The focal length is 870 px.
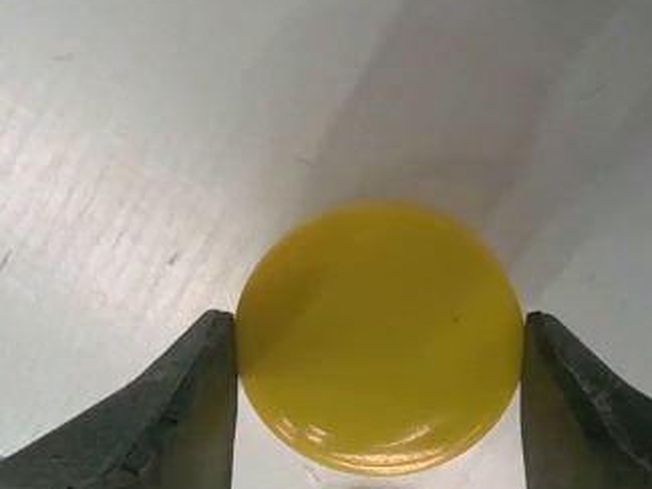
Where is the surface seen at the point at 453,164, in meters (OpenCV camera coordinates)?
(0.024, -0.015, 0.163)

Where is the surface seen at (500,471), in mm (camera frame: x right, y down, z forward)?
(37, 48, 181)

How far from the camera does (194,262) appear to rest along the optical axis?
17.4cm

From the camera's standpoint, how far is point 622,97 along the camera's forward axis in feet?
0.513

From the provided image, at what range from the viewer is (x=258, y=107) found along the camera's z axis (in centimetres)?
16.4

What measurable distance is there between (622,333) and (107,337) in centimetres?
10.4

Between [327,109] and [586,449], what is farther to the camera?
[327,109]

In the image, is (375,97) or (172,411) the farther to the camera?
(375,97)

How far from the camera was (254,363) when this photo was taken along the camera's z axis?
14.7 centimetres

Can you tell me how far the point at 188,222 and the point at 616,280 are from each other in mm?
85

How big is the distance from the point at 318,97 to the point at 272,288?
39 millimetres

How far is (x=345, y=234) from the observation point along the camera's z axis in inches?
5.55

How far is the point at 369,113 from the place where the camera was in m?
0.162

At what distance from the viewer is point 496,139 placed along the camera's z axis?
0.529ft

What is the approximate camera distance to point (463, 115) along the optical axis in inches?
6.31

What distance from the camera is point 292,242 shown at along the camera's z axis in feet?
0.469

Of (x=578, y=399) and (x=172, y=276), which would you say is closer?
(x=578, y=399)

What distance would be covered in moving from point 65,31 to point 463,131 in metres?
0.076

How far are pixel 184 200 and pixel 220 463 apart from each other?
64 millimetres

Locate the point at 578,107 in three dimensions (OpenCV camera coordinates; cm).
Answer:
(4.7, -2.5, 15.8)
